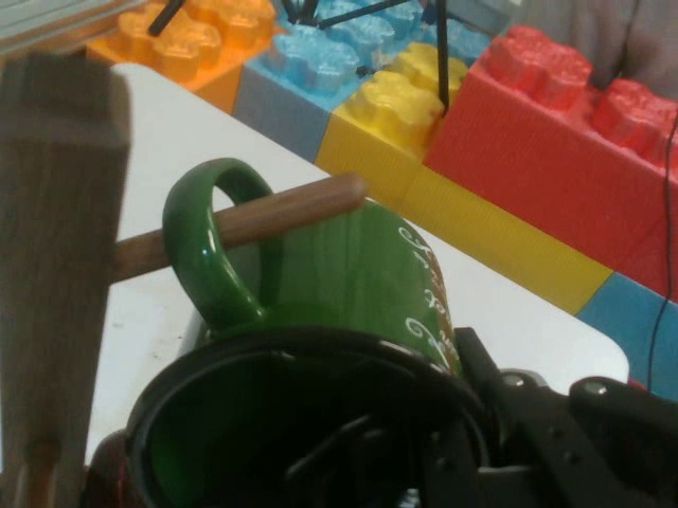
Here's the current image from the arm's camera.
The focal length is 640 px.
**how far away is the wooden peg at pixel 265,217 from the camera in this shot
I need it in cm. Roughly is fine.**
Approximately 14 centimetres.

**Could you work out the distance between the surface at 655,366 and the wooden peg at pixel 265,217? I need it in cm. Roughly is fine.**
Approximately 95 centimetres.

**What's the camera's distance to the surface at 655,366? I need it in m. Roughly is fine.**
Approximately 0.94 metres.

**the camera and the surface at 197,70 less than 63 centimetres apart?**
No.

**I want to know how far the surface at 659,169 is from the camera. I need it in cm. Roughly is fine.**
Approximately 80 centimetres.

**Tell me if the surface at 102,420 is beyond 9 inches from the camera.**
Yes.

